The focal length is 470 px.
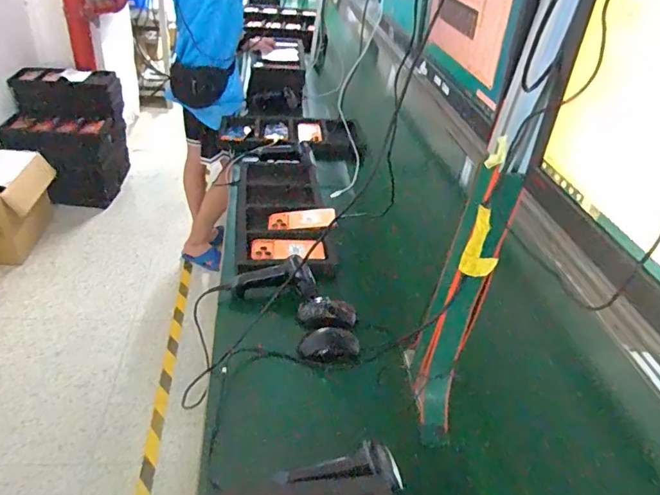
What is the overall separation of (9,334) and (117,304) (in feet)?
1.229

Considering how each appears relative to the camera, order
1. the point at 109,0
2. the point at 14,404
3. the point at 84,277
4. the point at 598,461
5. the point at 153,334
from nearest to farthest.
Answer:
the point at 598,461, the point at 14,404, the point at 153,334, the point at 84,277, the point at 109,0

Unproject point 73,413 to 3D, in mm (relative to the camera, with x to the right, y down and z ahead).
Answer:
(-803, 519, 1408)

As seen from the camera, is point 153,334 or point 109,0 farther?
point 109,0

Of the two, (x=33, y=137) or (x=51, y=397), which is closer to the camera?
(x=51, y=397)

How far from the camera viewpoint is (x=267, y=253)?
3.267ft

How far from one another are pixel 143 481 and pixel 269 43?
165.4 cm

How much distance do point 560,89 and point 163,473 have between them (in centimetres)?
135.9

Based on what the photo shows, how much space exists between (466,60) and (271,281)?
498 mm

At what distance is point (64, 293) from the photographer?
5.749 ft

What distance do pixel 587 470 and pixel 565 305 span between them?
0.720 feet

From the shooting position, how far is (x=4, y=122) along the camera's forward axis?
6.465 feet

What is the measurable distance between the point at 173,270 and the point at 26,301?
0.561 m

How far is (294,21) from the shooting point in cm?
239.6

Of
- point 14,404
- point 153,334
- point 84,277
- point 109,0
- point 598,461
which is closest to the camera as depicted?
point 598,461

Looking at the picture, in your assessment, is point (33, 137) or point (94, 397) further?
point (33, 137)

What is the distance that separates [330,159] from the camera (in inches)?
54.62

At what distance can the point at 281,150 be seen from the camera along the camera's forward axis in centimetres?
134.4

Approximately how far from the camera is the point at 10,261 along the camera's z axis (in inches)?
71.41

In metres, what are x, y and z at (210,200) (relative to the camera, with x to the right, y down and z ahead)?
(-0.499, -0.194, 1.910)

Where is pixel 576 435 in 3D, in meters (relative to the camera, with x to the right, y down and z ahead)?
(0.331, 0.255, 0.667)

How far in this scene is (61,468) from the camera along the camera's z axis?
127.9cm

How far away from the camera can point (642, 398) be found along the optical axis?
0.639 metres
